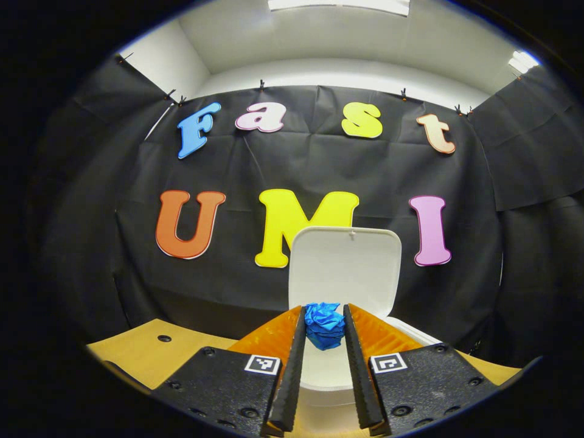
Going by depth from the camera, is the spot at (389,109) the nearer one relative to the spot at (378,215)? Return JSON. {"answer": false}
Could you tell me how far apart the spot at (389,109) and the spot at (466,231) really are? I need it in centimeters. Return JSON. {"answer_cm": 75.8}
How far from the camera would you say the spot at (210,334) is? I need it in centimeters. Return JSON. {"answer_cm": 52.5}
